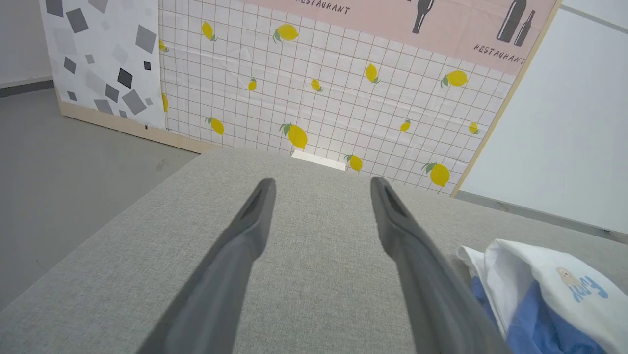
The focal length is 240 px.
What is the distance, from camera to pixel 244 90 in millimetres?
940

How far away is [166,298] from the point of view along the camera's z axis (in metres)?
0.205

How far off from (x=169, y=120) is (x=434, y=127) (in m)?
1.093

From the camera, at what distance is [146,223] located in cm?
27.3

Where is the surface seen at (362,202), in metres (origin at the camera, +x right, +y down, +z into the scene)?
(0.080, 0.056, 0.389)

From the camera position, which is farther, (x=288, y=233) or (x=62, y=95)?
(x=62, y=95)

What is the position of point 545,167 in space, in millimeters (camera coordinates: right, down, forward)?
(1080, 2, 1080)

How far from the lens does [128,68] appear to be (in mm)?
962

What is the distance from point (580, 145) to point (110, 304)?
5.247ft

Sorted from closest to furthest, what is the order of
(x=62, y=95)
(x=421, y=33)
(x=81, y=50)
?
(x=421, y=33) < (x=81, y=50) < (x=62, y=95)

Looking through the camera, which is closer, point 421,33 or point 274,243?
point 274,243

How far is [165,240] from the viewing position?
0.257 m

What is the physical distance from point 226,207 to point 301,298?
157 millimetres

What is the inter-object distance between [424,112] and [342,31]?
40.8 centimetres

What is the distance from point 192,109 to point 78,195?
497 mm

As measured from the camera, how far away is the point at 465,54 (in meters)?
0.782

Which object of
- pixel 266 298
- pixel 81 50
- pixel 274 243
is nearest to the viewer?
pixel 266 298

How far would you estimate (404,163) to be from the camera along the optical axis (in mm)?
977

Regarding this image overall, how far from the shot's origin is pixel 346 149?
98.7 centimetres

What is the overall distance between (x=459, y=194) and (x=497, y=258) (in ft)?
3.542

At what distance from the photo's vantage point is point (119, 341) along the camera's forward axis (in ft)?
0.565

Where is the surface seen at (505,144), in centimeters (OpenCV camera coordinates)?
(86.1, -10.2, 105.9)

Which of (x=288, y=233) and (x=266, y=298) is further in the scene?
(x=288, y=233)
